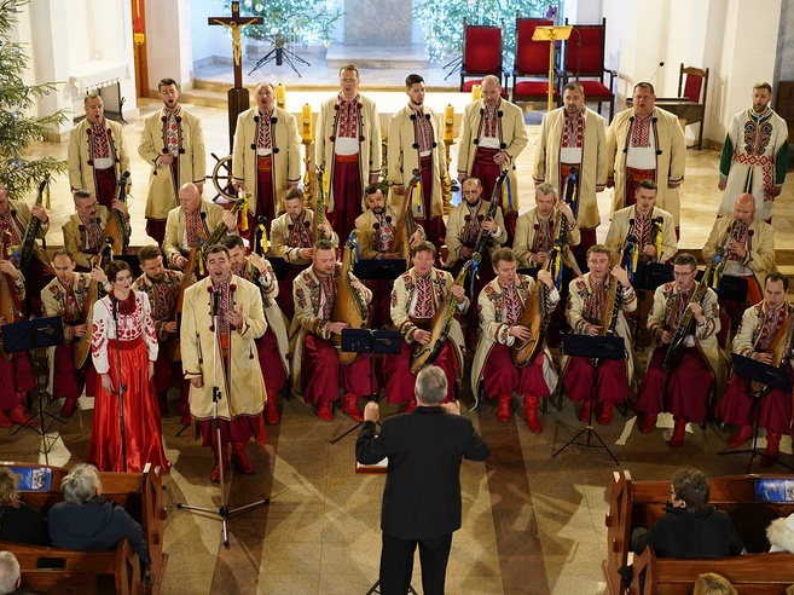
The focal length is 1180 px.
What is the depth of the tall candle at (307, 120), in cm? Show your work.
Endpoints: (306, 103), (307, 143)
Actual size ≈ 39.6 cm
Size in pixels = √((307 - 306)² + (143 - 103)²) = 40 px
Depth = focal length · actual size / size in pixels = 1180 · 39.6 / 40 = 1168.2 cm
